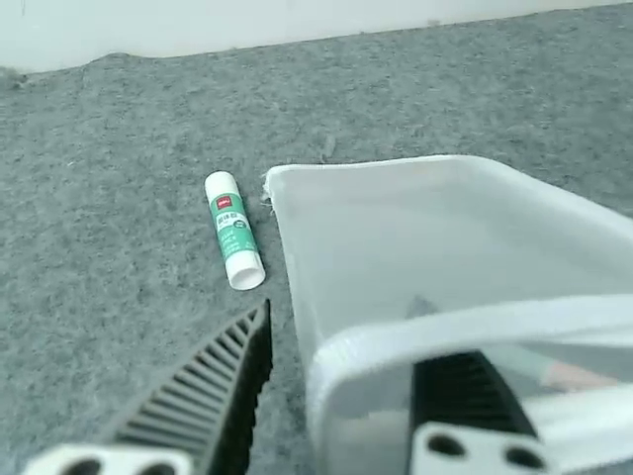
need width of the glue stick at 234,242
about 2.2cm
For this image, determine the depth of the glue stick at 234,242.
about 28.1cm
